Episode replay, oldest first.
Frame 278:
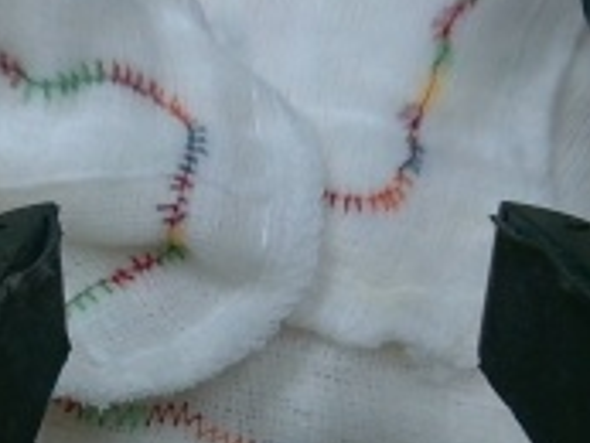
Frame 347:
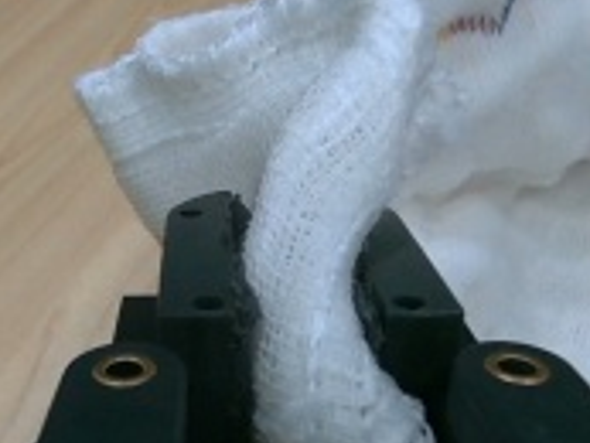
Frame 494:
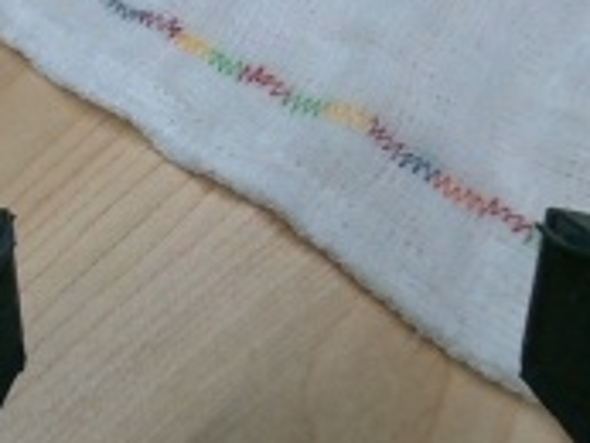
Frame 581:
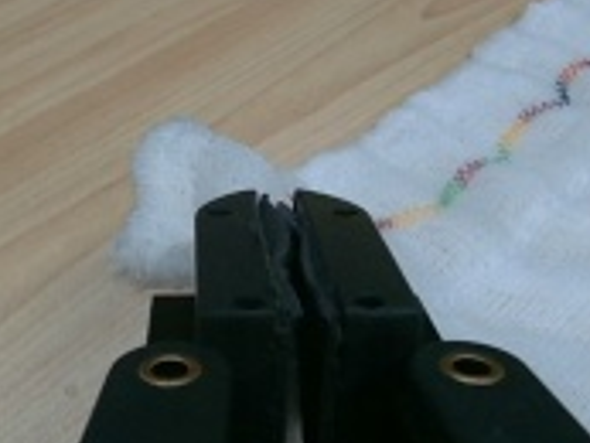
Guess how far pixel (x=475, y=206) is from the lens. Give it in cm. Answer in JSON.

{"value_cm": 19.9}

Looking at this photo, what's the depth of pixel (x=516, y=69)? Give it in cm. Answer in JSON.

{"value_cm": 23.7}

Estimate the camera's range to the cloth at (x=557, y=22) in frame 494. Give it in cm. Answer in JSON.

{"value_cm": 18.1}

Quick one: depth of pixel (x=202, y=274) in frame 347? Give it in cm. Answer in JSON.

{"value_cm": 8.9}

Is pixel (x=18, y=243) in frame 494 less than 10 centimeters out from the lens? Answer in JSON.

{"value": false}

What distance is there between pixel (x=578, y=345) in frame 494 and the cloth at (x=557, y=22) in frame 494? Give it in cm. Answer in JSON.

{"value_cm": 11.1}

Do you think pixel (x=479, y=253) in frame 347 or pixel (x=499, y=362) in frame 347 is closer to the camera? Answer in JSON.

{"value": "pixel (x=499, y=362) in frame 347"}

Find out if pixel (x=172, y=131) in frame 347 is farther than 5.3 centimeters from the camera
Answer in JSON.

{"value": true}

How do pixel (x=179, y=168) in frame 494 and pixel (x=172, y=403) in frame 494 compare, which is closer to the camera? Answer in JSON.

{"value": "pixel (x=172, y=403) in frame 494"}

